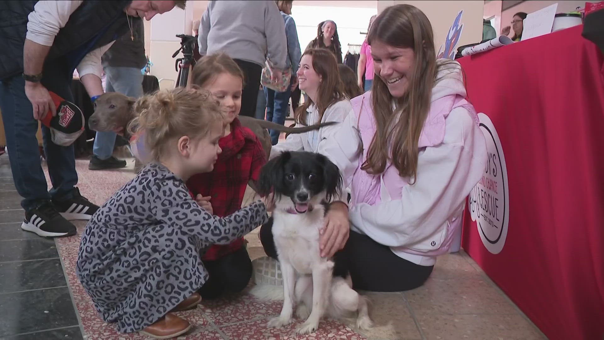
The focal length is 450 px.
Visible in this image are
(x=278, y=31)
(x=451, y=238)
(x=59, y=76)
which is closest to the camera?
(x=451, y=238)

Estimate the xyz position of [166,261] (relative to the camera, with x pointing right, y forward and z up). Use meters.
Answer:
(-0.43, 1.41, -0.29)

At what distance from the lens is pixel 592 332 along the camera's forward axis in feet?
4.31

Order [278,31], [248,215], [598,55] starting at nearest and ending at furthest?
[598,55] → [248,215] → [278,31]

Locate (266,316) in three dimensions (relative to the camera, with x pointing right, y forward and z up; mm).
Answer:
(-134, 1704, -559)

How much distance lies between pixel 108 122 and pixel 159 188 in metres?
1.87

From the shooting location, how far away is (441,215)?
1.73 meters

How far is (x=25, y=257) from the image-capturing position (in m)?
2.15

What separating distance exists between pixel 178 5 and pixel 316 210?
803 millimetres

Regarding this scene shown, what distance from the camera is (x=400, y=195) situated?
182 cm

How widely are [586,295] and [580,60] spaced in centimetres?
68

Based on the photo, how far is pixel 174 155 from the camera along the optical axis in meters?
1.48

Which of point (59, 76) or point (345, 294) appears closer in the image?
point (345, 294)

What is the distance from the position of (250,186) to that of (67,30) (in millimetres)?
1022

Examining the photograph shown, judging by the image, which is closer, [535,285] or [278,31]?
[535,285]

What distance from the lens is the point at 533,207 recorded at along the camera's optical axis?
5.29ft

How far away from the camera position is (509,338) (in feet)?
5.16

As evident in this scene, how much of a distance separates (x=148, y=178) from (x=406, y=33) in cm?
105

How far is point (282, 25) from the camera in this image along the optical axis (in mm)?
3215

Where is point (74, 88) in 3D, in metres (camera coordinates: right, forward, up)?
(-2.52, 4.95, 0.90)

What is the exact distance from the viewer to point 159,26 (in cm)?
142

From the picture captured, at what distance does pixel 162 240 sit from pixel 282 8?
3141 millimetres
